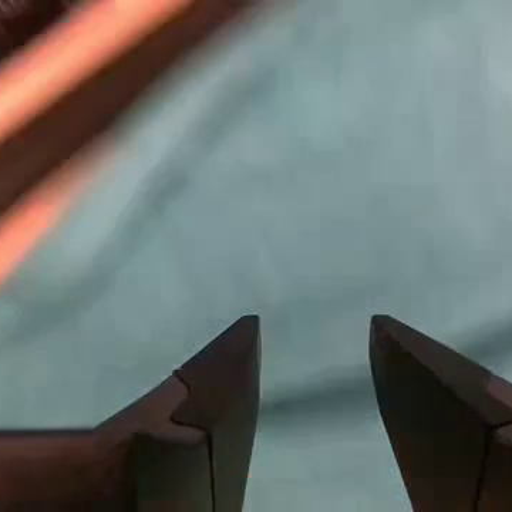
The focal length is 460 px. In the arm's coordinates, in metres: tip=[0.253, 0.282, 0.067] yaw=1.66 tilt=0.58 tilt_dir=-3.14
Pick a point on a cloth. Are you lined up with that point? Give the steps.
Cloth: at (315, 342)
Going straight down, the gripper lands at: (296, 351)
Offset right in the image: about 0.007 m
Offset up in the image: about 0.003 m
Image right, in the arm's axes = (cos(yaw), sin(yaw)) = (cos(1.66), sin(1.66)) = (-0.089, 0.996)
Image up, in the arm's axes = (-sin(yaw), cos(yaw)) = (-0.996, -0.089)
Move = offset right * image right + offset up * image up = 0.007 * (-0.089, 0.996) + 0.003 * (-0.996, -0.089) = (-0.004, 0.007) m
Goal = tip + move = (0.253, 0.282) + (-0.004, 0.007) = (0.249, 0.289) m
Distance to move = sqrt((-0.004)^2 + 0.007^2) = 0.008 m
Lined up (within 0.02 m)? 0.008 < 0.02, so yes
